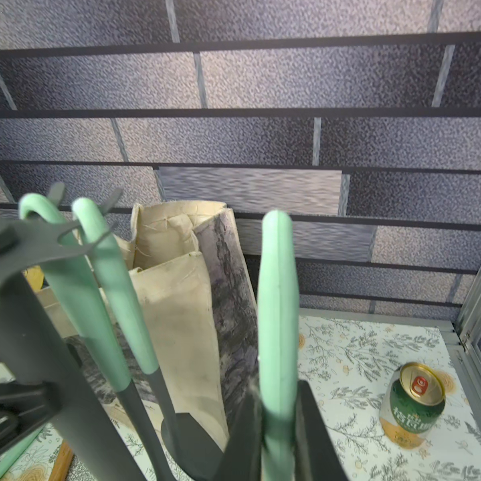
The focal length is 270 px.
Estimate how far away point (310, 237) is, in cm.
54.7
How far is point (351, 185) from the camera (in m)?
0.482
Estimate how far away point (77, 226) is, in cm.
10.7
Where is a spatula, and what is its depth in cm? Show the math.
Location: (277, 308)
Opposite edges: (258, 345), (298, 345)
Size in the image = 298 - 258 = 40 px
Real size ≈ 1.2 cm
Depth = focal length × real size / size in the image = 270 × 1.2 / 40 = 8.1 cm
